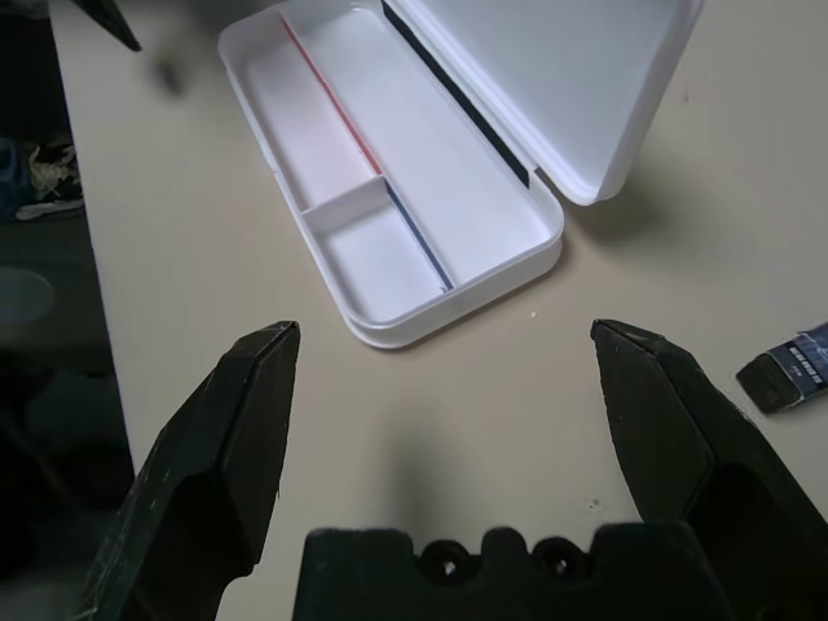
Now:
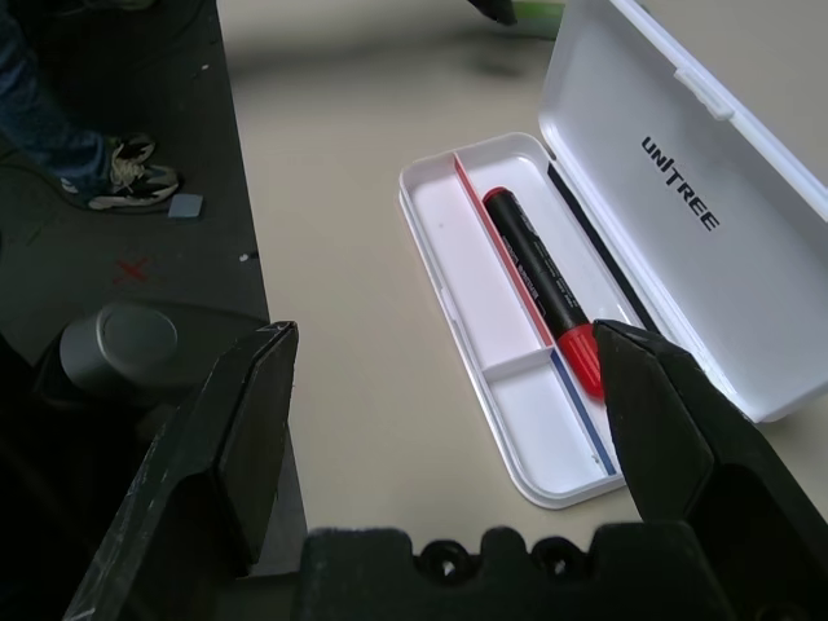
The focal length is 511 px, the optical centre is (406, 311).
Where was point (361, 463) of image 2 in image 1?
[183, 339]
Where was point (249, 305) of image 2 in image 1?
hidden
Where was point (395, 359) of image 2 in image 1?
[221, 228]
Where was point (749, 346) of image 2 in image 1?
[573, 106]
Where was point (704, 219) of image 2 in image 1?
out of view
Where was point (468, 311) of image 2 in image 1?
[299, 164]
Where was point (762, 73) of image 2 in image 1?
out of view
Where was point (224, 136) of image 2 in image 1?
hidden
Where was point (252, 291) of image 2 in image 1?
hidden
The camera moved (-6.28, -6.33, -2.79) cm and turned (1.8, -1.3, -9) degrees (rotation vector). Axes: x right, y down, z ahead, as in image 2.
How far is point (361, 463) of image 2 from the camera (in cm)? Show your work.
Match in image 1: (183, 339)
Lens distortion: small
Without the rotation = (183, 339) rotated by (-1.8, 1.3, 9) degrees = (194, 321)
Disparity in x = 194 - 361 = -167 px
Pixels from centre = 194 - 406 = -212 px
Depth = (focal length × move right - pixels from centre × move ahead) / disparity = (511 × (-6.28) - (-212) × (-2.79)) / (-167) = (-3209.08 - 591.48) / (-167) = -3800.56 / (-167) = 22.8 cm
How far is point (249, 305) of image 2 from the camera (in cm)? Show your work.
Match in image 1: hidden, so can't triangulate
Estimated depth ≈ 112.2 cm
